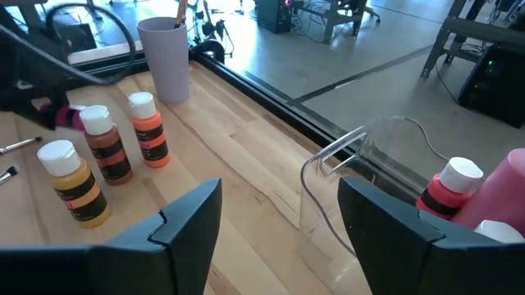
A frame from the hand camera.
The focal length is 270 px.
Please tell me how long the cup is. I need it in cm.
Answer: Roughly 14.5 centimetres.
Please tell me how long the small orange-banded bottle near [146, 120] is. I need it in cm.
Answer: Roughly 10.3 centimetres.
How wide is the small orange-banded bottle near [146, 120] from the gripper's point of view? I need it in cm.
Answer: Roughly 3.2 centimetres.
Not the length, the width: how wide is the cup? I need it in cm.
Answer: Roughly 6.8 centimetres.
I need the actual distance from the cup near [162, 39] to the small orange-banded bottle near [146, 120], not the on-screen one. I need it in cm.
Answer: Roughly 16.2 centimetres.
I need to know which is nearer the camera, the cup or the small orange-banded bottle near [146, 120].
Answer: The small orange-banded bottle.
